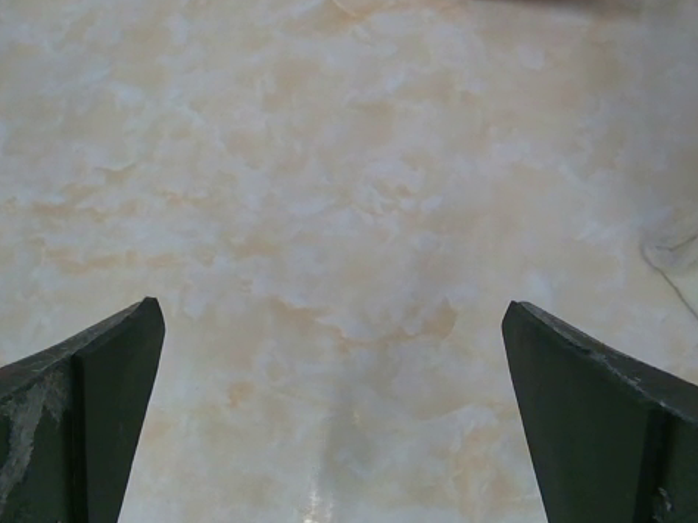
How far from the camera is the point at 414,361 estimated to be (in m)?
0.297

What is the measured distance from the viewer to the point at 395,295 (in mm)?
308

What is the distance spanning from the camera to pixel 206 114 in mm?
355

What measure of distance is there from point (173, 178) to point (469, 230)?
17.7cm

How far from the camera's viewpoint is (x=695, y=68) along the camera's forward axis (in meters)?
0.321

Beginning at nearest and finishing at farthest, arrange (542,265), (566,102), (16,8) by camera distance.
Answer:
(542,265)
(566,102)
(16,8)

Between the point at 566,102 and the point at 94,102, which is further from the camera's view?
the point at 94,102

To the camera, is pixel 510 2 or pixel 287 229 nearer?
pixel 287 229

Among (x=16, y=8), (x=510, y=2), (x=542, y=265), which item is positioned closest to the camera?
(x=542, y=265)

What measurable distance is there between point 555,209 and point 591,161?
1.39 inches

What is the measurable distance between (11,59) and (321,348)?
298 millimetres

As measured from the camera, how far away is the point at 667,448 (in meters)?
0.078

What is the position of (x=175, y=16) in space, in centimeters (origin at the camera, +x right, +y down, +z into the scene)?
(-11.7, -16.5, 38.0)

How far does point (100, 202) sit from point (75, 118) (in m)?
0.066

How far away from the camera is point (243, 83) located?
357mm

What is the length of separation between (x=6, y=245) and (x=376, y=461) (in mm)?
254

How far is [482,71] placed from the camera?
1.108 ft

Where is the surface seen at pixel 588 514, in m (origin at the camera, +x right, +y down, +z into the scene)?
(0.042, 0.045, 0.104)

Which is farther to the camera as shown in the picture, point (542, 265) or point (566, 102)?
point (566, 102)

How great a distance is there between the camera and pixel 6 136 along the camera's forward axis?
14.58 inches

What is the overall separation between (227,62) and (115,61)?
7.9 centimetres

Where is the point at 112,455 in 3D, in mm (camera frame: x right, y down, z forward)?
(-48, 40, 118)

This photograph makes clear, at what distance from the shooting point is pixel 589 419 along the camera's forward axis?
0.334 feet
